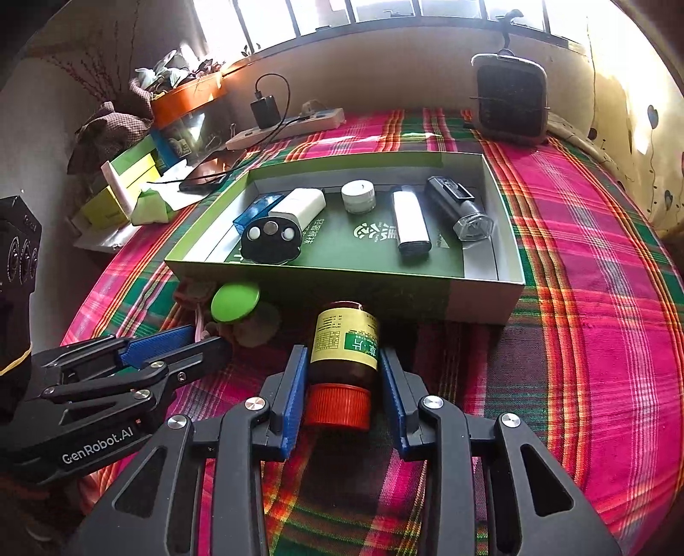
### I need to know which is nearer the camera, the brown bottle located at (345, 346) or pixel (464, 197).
brown bottle located at (345, 346)

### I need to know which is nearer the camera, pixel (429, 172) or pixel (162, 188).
pixel (429, 172)

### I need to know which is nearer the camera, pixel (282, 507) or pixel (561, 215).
pixel (282, 507)

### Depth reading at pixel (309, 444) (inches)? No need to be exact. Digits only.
4

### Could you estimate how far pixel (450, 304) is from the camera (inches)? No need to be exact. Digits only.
5

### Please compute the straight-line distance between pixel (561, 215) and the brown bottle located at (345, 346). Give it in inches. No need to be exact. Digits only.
9

